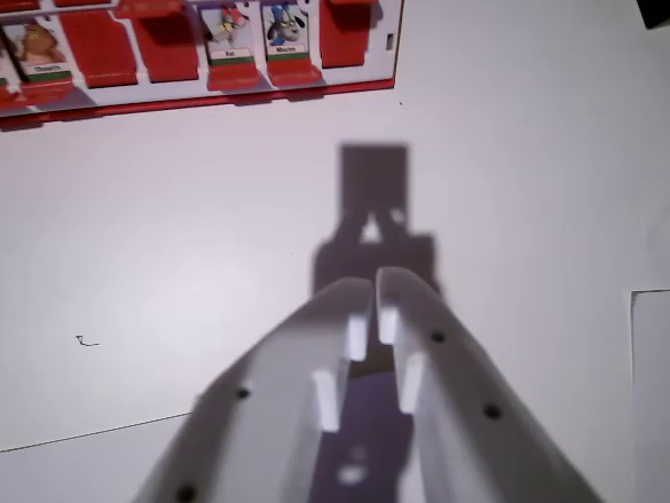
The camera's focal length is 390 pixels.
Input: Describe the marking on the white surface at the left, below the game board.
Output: A small dark hook-shaped pen mark
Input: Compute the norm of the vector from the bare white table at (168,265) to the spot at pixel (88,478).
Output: approximately 123 millimetres
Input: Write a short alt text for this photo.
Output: A pale robot gripper casts a shadow on a white surface near a red game board with cartoon character cards.
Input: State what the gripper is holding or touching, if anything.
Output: The gripper's fingers are closed together and don't appear to be holding anything.
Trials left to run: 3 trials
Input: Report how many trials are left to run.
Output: 3 trials
